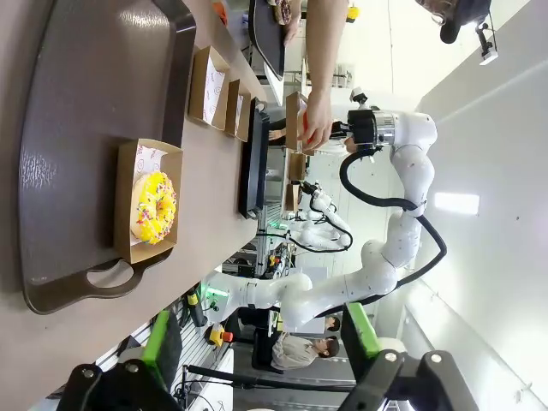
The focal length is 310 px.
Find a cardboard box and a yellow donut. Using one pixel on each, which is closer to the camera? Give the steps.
Cardboard box: at (121, 220), depth ≈ 33.5 cm
Yellow donut: at (152, 199), depth ≈ 37.2 cm
Compare the depths: 33.5 < 37.2
Closer: cardboard box
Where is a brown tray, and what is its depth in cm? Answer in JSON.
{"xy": [115, 57], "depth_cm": 30.7}
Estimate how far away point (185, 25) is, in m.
0.429
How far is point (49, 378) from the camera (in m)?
0.224
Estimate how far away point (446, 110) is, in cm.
343.0
